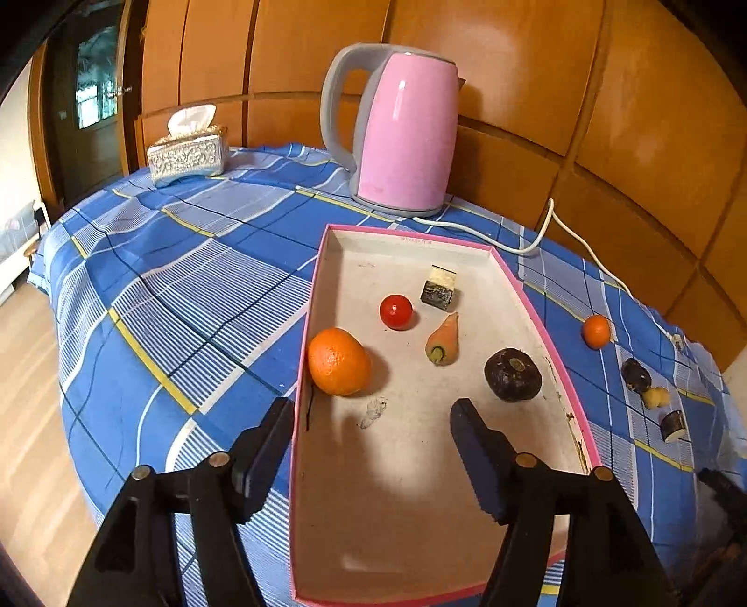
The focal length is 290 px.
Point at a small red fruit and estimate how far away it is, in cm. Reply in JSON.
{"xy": [395, 310], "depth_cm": 21.1}
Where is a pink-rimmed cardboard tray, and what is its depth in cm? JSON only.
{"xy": [387, 519], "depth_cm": 12.8}
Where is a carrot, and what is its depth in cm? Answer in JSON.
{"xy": [442, 346], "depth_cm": 19.3}
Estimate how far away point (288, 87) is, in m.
0.479
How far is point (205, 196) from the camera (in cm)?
38.7
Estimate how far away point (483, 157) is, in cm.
42.9
